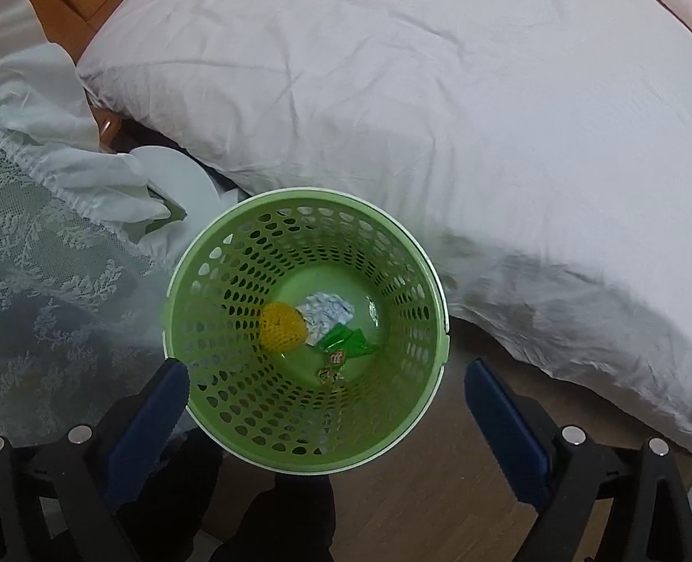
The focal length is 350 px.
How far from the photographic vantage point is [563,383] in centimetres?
78.0

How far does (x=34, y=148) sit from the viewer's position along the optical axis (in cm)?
16.3

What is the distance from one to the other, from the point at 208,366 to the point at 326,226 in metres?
0.200

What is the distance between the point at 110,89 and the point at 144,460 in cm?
58.7

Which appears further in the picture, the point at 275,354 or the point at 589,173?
the point at 275,354

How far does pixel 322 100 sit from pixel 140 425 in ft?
1.183

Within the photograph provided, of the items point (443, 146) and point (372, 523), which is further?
point (372, 523)

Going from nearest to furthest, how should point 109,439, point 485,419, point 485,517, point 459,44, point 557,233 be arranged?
1. point 109,439
2. point 485,419
3. point 557,233
4. point 459,44
5. point 485,517

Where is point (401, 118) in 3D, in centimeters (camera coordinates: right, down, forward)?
(6.1, -17.0, 33.8)

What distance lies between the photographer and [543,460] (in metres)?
0.065

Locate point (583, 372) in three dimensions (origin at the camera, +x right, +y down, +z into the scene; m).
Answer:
(0.379, 0.148, 0.450)

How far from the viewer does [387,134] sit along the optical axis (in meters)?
0.338

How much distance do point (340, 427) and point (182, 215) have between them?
0.319 metres

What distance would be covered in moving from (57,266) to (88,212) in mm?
63

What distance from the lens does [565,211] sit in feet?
1.029

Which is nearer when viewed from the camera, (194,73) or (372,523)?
(194,73)

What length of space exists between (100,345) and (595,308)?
61.7 centimetres

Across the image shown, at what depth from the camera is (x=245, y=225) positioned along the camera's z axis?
0.335 metres

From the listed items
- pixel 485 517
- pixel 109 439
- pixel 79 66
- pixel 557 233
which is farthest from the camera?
pixel 485 517

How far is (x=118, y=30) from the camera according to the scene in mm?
396

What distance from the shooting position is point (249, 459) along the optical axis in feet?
0.929

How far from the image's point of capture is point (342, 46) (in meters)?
0.354

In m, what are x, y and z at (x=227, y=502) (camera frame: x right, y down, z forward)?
(-0.317, 0.619, 0.789)
